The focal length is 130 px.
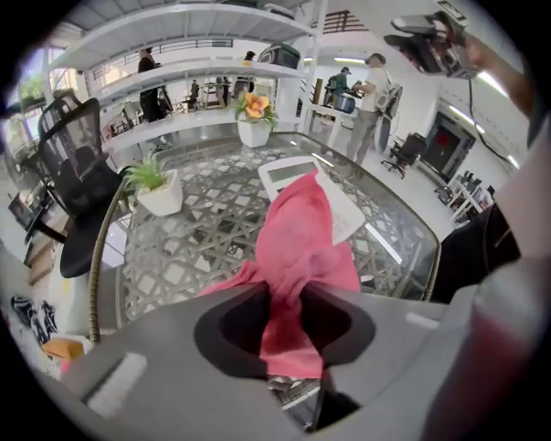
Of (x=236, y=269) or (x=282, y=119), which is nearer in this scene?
(x=236, y=269)

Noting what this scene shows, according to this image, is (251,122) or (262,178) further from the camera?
(251,122)

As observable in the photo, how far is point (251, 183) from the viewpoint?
0.24 m

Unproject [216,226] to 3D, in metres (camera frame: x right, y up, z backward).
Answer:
(-0.086, -0.010, -0.171)

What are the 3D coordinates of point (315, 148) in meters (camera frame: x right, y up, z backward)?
(0.128, 0.242, -0.404)

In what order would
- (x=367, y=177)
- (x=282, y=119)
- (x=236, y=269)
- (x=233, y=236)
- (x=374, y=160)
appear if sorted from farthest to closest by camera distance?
(x=374, y=160) → (x=282, y=119) → (x=367, y=177) → (x=233, y=236) → (x=236, y=269)

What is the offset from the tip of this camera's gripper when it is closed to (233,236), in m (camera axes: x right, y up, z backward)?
(-0.066, 0.030, -0.054)

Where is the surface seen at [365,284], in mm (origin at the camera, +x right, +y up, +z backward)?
(114, -86, -140)

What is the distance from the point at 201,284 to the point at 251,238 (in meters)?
0.08

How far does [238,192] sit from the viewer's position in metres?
0.22

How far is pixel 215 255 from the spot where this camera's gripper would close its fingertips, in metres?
0.09

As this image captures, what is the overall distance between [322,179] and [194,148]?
384 millimetres

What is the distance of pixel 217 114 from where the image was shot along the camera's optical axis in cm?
83.6

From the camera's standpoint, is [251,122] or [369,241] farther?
[251,122]

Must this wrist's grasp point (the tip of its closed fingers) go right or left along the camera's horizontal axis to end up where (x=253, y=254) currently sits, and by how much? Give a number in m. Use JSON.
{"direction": "left", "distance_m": 0.038}

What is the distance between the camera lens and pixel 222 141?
1.194 ft

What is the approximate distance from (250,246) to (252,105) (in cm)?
29.7

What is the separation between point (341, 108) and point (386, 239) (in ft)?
6.21

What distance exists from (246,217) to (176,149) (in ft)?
1.18

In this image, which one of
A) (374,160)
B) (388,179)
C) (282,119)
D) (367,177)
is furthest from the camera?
(374,160)

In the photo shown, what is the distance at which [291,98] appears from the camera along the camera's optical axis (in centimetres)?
119.4

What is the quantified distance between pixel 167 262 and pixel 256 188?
0.18m

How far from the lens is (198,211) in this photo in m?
0.18

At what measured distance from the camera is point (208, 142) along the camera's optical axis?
352 mm

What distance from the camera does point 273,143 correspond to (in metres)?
0.39

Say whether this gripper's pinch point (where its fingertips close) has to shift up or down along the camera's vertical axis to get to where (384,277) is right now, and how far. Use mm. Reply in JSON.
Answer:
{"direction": "down", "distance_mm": 32}

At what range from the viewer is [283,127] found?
1.48 metres
